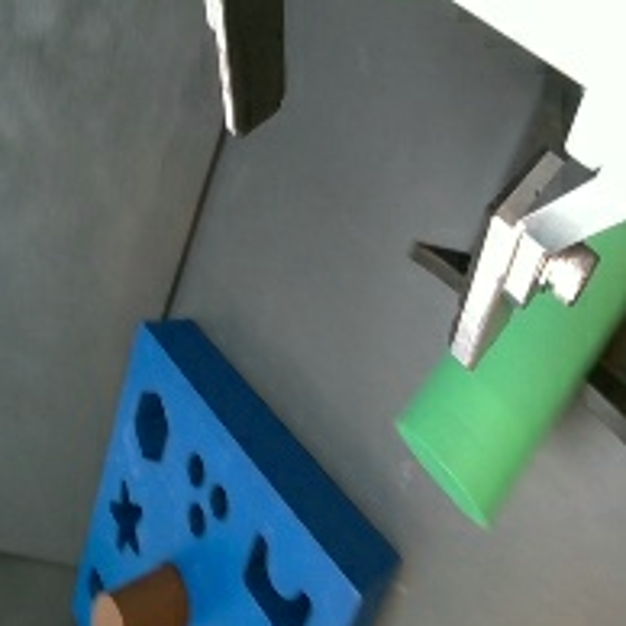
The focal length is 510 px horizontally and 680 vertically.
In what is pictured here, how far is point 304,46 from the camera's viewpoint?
1.168ft

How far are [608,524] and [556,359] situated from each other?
11.0 cm

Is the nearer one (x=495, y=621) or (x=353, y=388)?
(x=495, y=621)

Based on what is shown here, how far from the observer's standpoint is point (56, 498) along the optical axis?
1.630 ft

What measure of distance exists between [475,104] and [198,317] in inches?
9.98

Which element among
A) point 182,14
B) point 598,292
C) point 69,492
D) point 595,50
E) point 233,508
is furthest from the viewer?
point 69,492

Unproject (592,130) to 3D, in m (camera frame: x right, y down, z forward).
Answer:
(0.051, -0.025, 0.091)

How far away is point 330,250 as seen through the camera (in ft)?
1.13

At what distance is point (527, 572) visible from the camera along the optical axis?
0.888 feet

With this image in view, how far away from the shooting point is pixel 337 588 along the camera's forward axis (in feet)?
0.94

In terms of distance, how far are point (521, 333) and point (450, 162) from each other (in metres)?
0.13

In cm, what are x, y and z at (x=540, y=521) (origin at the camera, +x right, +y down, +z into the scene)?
(12.1, 8.3, 26.6)

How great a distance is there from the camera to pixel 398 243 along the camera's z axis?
0.32m

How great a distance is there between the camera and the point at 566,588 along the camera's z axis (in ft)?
0.85

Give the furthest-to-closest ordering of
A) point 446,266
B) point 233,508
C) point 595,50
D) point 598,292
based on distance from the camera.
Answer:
point 233,508 → point 446,266 → point 598,292 → point 595,50

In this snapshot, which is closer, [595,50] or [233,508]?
[595,50]

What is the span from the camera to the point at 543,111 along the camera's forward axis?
0.841ft

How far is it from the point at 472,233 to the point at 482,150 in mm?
36

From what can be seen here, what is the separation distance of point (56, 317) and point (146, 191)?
118mm

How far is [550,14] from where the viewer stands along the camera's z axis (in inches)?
2.72

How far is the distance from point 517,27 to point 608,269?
14.2 centimetres

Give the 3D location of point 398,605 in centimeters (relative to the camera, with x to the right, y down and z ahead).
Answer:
(5.4, 13.8, 31.7)
